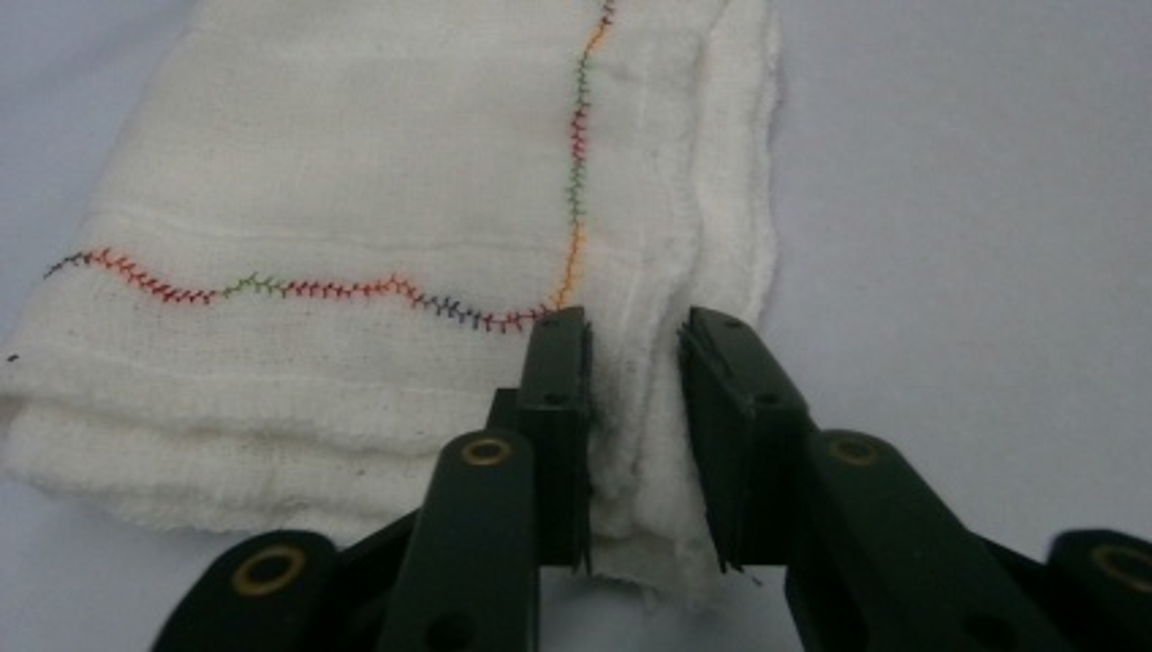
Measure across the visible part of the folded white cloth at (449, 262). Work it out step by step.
Real size ≈ 11.8 cm
Opposite edges: (87, 215), (763, 304)
Size in the image = √((763 - 87)² + (304 - 215)²) = 682 px
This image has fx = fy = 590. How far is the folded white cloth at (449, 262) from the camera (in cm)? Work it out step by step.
Depth = focal length · real size / size in the image = 590 · 11.8 / 682 = 10.2 cm
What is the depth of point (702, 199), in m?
0.104
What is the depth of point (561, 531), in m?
0.073
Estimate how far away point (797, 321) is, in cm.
12.1
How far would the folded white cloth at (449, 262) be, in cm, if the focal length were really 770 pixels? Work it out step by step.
Depth = focal length · real size / size in the image = 770 · 11.8 / 682 = 13.3 cm
